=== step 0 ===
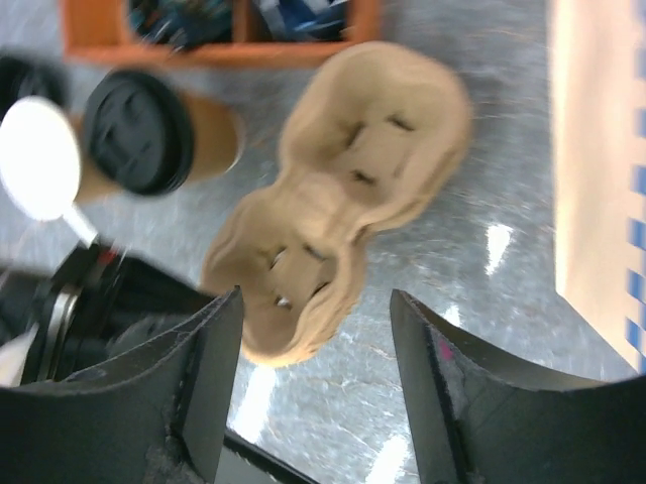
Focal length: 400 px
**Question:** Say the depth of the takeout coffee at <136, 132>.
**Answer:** Looks like 0.257 m.

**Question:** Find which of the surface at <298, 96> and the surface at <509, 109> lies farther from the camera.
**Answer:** The surface at <298, 96> is farther.

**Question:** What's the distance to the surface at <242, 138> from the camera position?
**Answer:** 0.345 m from the camera.

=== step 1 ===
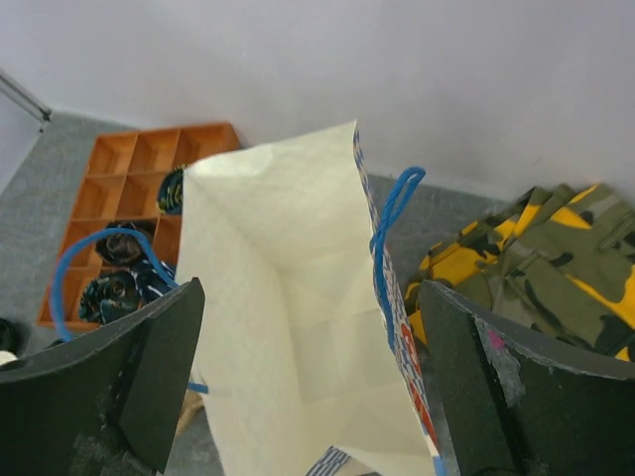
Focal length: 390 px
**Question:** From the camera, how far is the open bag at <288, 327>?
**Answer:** About 0.517 m.

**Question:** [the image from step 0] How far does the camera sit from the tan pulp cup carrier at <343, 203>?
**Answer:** The camera is 0.240 m from the tan pulp cup carrier at <343, 203>.

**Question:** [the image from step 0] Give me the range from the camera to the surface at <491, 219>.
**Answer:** 0.293 m or so.

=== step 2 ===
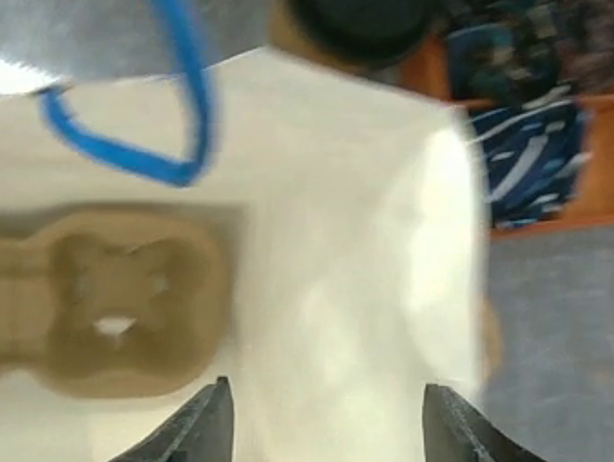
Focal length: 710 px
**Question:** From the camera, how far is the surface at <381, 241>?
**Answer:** Somewhere near 0.234 m.

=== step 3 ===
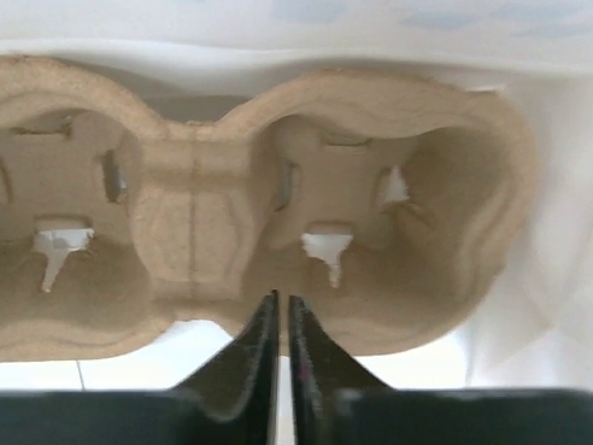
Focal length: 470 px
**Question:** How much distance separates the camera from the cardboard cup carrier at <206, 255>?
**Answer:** 0.158 m.

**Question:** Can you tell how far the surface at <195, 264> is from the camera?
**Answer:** The surface at <195, 264> sits about 0.158 m away.

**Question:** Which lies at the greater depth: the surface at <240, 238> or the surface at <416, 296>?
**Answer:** the surface at <416, 296>

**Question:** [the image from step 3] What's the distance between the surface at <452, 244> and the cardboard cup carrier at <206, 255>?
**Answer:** The distance is about 0.091 m.

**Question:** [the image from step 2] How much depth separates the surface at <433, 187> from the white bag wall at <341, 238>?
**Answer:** 0.069 m, approximately.

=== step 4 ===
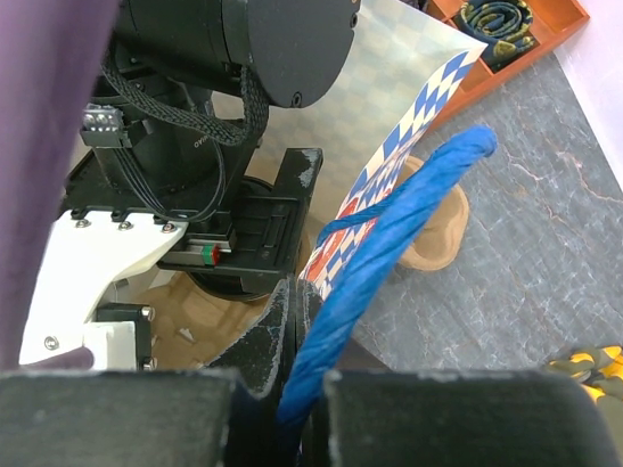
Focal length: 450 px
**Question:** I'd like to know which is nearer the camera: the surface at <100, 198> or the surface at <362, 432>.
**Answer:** the surface at <362, 432>

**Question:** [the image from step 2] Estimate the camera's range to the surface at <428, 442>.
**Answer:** The camera is 0.140 m from the surface at <428, 442>.

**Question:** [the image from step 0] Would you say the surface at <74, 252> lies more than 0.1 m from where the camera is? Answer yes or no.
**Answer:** yes

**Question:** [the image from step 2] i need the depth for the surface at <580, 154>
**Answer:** It's about 0.459 m away.

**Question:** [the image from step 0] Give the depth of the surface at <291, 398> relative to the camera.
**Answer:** The depth is 0.387 m.

